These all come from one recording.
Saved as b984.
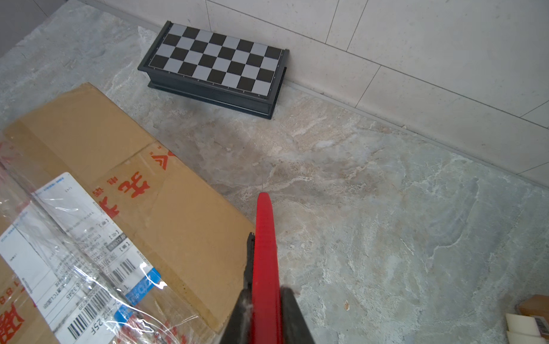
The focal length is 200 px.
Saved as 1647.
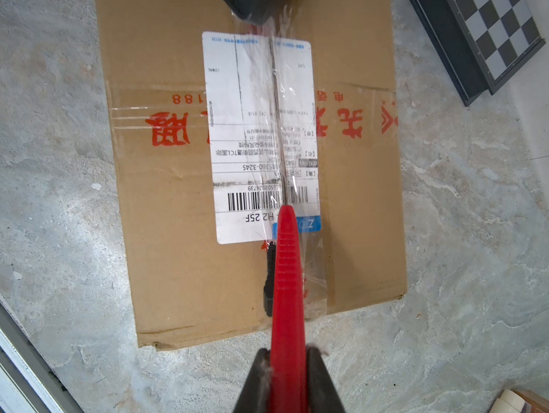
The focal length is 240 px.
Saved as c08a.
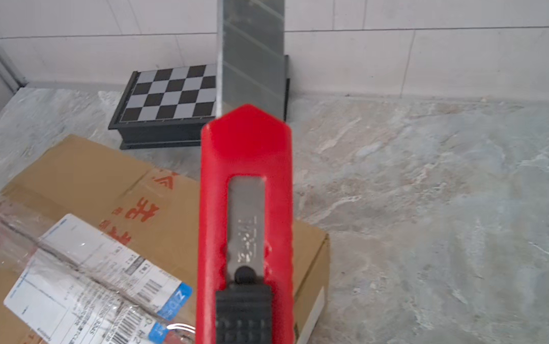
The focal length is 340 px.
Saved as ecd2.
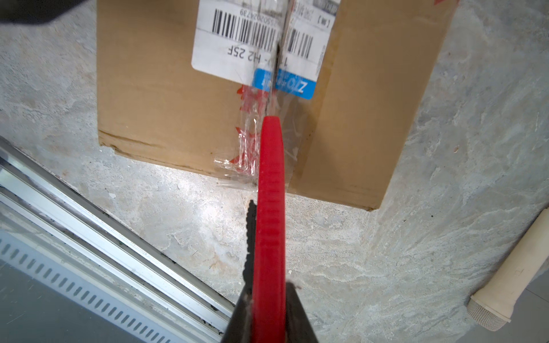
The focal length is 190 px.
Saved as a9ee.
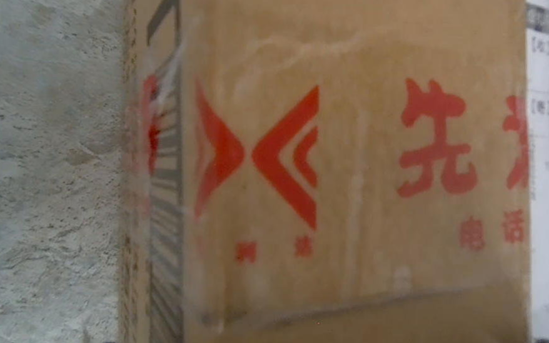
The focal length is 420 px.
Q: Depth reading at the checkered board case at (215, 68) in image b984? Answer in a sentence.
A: It's roughly 14.5 inches from the lens.
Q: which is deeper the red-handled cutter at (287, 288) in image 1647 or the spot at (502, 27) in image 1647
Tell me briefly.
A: Probably the spot at (502, 27) in image 1647.
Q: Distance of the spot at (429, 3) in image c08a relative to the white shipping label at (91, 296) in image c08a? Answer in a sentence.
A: I get 17.9 inches.
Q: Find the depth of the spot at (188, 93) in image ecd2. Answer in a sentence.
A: That's 4.7 inches.
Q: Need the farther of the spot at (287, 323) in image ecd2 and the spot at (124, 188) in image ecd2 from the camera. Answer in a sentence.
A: The spot at (124, 188) in image ecd2 is further away.
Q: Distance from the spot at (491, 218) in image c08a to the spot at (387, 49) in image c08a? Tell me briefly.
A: About 9.4 inches.
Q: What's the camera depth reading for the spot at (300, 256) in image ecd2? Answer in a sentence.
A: That's 12.1 inches.
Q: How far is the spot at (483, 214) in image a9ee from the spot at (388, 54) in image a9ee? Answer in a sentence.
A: My estimate is 1.5 inches.
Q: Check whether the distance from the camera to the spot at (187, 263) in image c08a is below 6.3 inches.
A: no
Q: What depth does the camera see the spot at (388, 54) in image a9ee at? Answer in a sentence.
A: The camera is 2.8 inches from the spot at (388, 54) in image a9ee.
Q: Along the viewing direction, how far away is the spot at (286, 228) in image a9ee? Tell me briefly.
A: Roughly 2.5 inches.
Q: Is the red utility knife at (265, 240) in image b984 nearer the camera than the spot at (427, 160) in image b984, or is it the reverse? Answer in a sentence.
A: The red utility knife at (265, 240) in image b984 is closer to the camera.
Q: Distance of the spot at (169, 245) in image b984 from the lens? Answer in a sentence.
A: It's 6.5 inches away.
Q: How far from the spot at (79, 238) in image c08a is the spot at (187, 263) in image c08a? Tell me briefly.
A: roughly 3.4 inches
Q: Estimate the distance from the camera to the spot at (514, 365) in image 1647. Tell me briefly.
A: Close to 14.7 inches.
